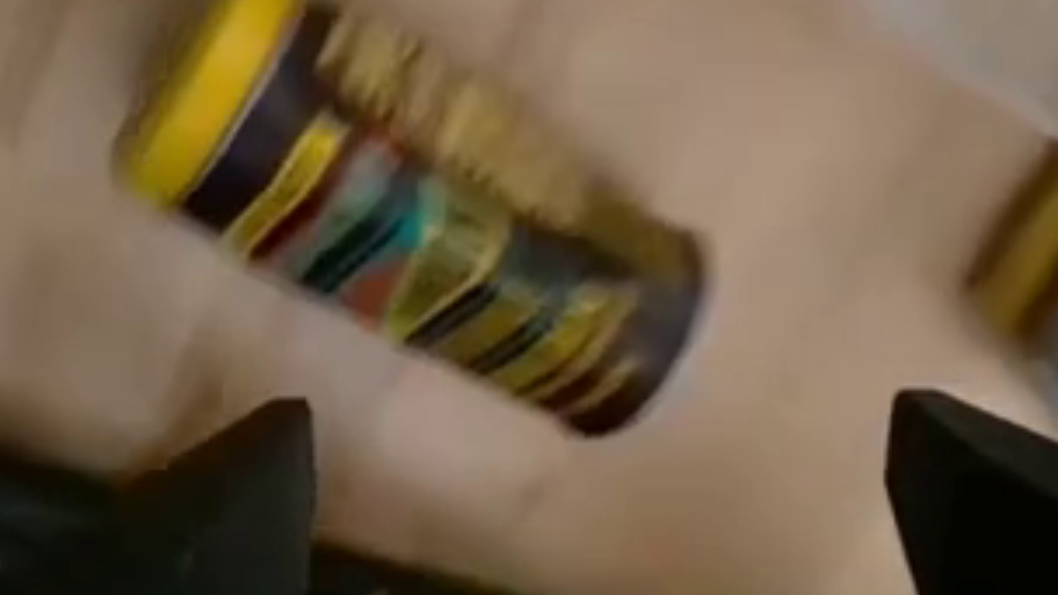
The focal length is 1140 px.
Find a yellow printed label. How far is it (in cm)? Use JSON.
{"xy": [318, 140], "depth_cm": 18.7}
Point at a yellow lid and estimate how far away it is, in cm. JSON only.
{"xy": [179, 133], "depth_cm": 18.1}
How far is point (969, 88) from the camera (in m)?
0.264
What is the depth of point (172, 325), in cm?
24.2
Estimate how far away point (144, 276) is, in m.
0.237
